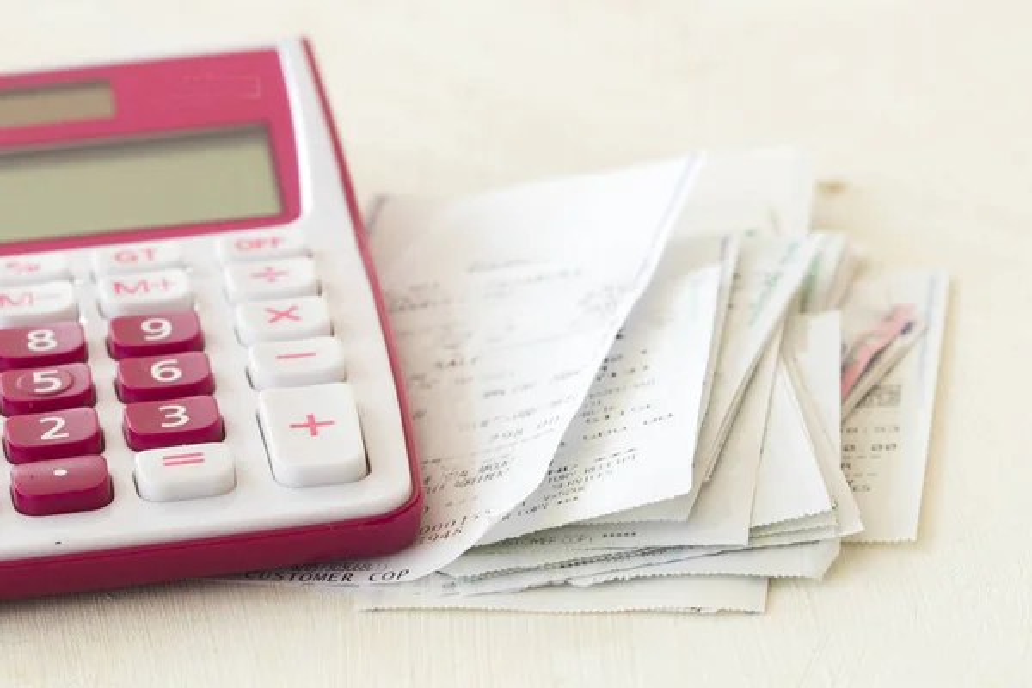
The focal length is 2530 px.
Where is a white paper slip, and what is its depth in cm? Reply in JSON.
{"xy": [509, 331], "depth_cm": 39.4}
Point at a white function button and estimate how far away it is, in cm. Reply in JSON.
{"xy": [312, 436], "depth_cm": 34.7}
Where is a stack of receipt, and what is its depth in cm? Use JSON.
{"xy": [647, 391], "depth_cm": 36.9}
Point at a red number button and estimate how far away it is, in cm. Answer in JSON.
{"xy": [172, 423], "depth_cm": 34.8}
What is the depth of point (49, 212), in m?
0.394
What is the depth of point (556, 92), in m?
0.496
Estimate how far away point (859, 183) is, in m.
0.455
